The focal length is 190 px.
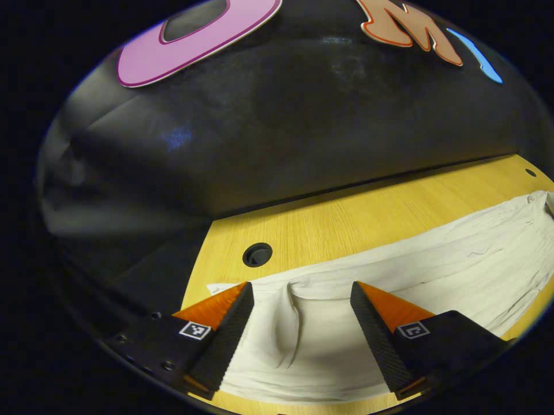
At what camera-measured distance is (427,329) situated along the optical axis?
42 millimetres

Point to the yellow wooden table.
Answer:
(338,222)

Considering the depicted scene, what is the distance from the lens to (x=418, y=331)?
0.143ft

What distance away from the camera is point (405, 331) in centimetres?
4.8

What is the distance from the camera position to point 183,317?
0.078m
